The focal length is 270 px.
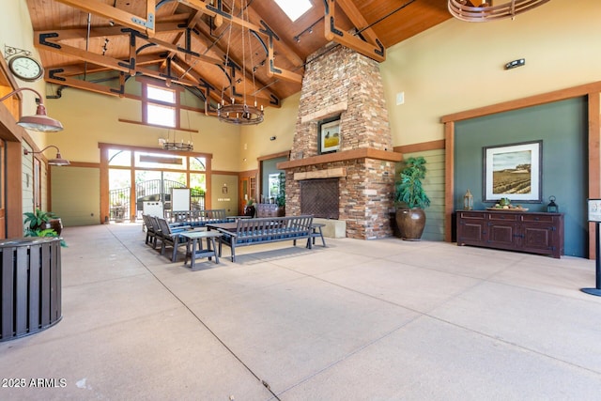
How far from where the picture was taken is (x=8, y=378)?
170 cm

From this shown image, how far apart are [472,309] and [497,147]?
189 inches

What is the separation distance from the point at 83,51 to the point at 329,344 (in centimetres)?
1072

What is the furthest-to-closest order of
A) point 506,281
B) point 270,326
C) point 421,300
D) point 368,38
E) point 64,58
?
1. point 64,58
2. point 368,38
3. point 506,281
4. point 421,300
5. point 270,326

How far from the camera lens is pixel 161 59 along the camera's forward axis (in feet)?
40.2

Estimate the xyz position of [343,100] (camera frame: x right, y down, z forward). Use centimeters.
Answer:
(126, -293, 809)

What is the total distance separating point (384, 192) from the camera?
777cm

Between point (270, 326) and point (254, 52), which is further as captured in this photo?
point (254, 52)

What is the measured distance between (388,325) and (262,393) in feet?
4.17

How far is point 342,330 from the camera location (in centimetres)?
231

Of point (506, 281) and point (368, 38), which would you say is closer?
point (506, 281)

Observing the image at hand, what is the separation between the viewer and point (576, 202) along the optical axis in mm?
5090

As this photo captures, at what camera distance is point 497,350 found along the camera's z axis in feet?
6.55

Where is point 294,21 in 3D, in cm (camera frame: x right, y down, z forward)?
(-19, -560, 858)

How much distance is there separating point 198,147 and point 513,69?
519 inches

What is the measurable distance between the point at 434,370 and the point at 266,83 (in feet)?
40.6

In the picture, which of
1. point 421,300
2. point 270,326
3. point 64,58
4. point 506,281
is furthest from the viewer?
point 64,58

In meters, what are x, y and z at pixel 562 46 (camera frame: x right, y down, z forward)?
(4.98, -2.93, 5.23)

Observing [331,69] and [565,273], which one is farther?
[331,69]

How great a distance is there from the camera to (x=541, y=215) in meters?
5.04

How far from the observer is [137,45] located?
10.6 m

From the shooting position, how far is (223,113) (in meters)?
6.66

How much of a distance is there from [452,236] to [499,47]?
433cm
